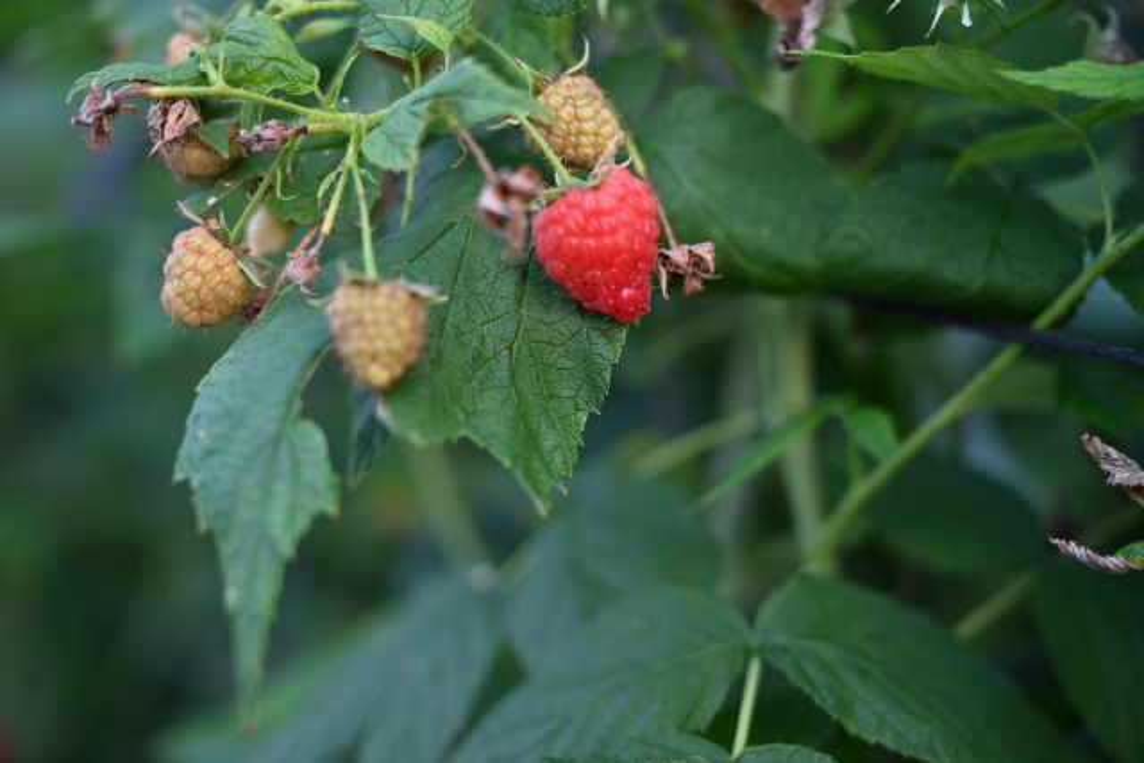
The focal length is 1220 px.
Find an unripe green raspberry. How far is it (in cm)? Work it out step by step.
Position in the image: (378, 329)
Edges: (367, 283), (390, 386)
Span in the image = √((390 − 367)² + (386 − 283)²) = 106 px
True span ≈ 1.4 cm
Depth = focal length × true span ÷ span in the image = 1220 × 1.4 ÷ 106 = 16.1 cm
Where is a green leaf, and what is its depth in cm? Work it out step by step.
Position in the image: (258, 467)
Edges: (243, 710), (283, 295)
Span in the image = √((283 − 243)² + (710 − 295)²) = 417 px
True span ≈ 5.6 cm
Depth = focal length × true span ÷ span in the image = 1220 × 5.6 ÷ 417 = 16.4 cm
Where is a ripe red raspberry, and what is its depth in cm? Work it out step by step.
Position in the image: (603, 243)
Edges: (601, 170), (617, 318)
Span in the image = √((617 − 601)² + (318 − 170)²) = 149 px
True span ≈ 2.1 cm
Depth = focal length × true span ÷ span in the image = 1220 × 2.1 ÷ 149 = 17.2 cm
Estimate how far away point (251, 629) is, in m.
0.156
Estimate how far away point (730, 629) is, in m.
0.227
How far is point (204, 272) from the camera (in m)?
0.181
